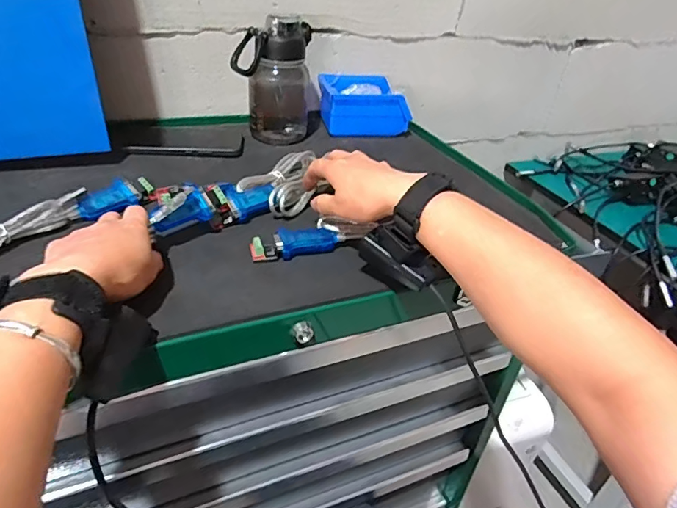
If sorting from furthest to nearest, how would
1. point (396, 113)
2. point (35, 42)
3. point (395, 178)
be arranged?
point (396, 113)
point (35, 42)
point (395, 178)

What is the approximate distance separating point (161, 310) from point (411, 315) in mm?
228

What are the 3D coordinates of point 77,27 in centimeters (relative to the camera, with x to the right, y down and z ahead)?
(-28.7, -24.9, 52.6)

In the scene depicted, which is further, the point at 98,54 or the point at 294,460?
the point at 98,54

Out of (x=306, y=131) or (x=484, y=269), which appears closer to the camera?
(x=484, y=269)

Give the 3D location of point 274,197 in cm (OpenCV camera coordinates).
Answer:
(-7.1, -6.3, 53.2)

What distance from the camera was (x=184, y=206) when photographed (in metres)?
0.473

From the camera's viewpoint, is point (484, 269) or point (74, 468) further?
point (74, 468)

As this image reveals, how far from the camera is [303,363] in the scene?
0.488 meters

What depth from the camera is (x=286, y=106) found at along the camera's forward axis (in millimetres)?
728

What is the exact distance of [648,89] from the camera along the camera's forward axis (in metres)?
1.195

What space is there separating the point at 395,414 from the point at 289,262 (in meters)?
0.297

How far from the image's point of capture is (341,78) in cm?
81.8

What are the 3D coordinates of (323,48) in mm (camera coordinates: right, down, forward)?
(-25, -339, 788)

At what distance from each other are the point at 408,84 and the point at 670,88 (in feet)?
2.596

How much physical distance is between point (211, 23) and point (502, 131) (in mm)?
681

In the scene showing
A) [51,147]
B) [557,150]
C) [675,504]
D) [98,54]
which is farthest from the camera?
[557,150]

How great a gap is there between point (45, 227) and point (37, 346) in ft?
0.826

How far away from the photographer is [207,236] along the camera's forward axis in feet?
1.636

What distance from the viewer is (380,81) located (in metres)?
0.818

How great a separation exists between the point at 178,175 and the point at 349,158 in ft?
0.867

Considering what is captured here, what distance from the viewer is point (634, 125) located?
1.231m

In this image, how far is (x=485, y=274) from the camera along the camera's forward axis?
349mm
